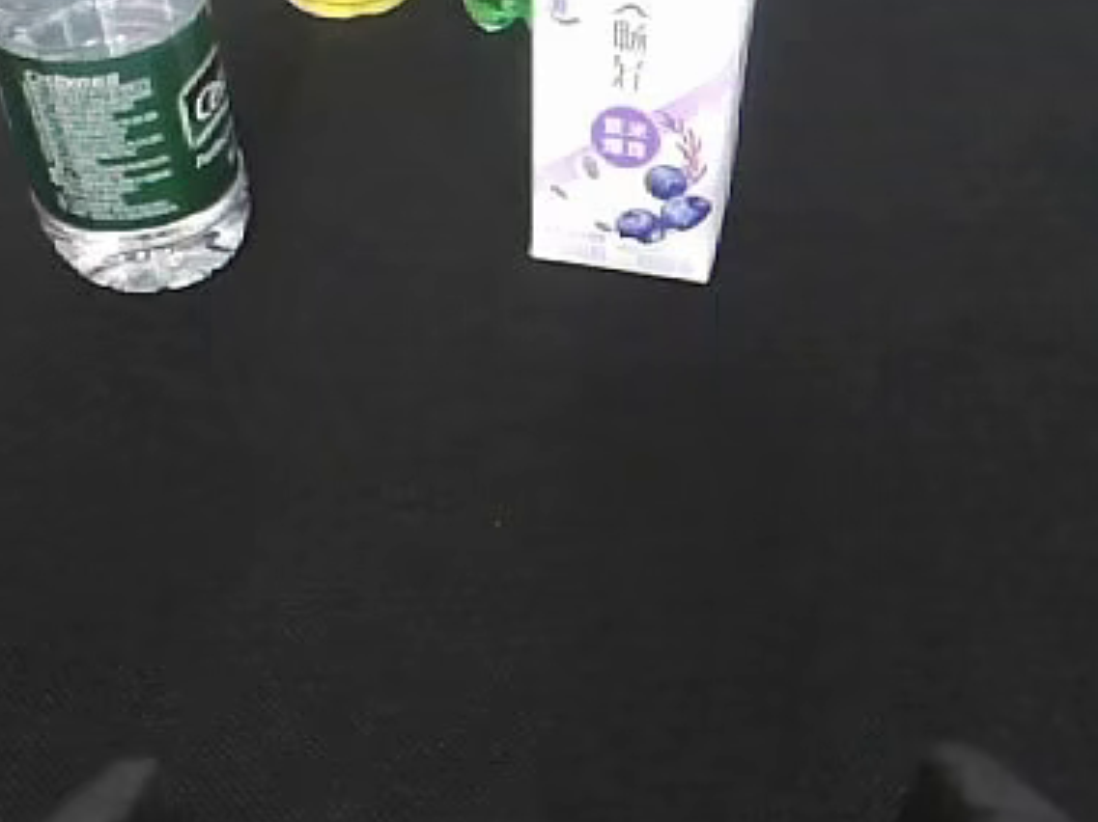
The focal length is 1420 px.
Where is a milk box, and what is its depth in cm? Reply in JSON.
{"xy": [644, 99], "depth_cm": 32.4}
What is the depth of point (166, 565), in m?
0.314
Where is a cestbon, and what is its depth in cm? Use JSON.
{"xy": [99, 99], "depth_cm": 32.5}
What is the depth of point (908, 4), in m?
0.441
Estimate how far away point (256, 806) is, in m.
0.278
